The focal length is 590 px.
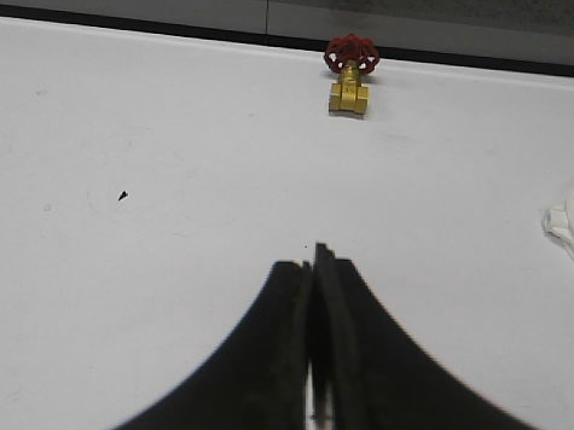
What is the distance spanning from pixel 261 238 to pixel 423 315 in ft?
0.402

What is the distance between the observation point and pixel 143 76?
54.6cm

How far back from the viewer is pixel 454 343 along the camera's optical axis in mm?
377

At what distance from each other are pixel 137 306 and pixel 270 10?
1.075 feet

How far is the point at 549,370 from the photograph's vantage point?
1.205 feet

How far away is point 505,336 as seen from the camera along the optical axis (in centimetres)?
38.2

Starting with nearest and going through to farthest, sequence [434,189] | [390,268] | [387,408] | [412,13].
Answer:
1. [387,408]
2. [390,268]
3. [434,189]
4. [412,13]

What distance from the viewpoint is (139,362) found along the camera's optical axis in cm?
35.7

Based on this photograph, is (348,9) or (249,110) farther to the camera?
(348,9)

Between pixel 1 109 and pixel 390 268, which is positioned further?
pixel 1 109

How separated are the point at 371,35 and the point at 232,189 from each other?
0.241 m

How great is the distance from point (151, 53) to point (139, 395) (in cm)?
34.7

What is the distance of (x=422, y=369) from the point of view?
81mm

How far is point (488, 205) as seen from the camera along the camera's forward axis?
46.0cm

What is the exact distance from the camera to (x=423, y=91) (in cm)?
55.8

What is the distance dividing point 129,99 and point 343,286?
45.1 cm

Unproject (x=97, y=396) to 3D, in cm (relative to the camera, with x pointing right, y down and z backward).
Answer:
(-10.4, 9.9, -34.3)

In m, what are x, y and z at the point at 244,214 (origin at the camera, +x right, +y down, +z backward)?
(-0.031, -0.001, -0.440)

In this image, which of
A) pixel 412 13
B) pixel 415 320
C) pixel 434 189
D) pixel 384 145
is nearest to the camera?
pixel 415 320

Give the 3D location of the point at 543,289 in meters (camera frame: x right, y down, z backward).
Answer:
(0.176, 0.051, -0.408)

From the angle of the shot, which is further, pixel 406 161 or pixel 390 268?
pixel 406 161

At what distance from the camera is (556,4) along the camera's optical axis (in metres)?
0.531

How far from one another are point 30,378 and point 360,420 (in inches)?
12.69
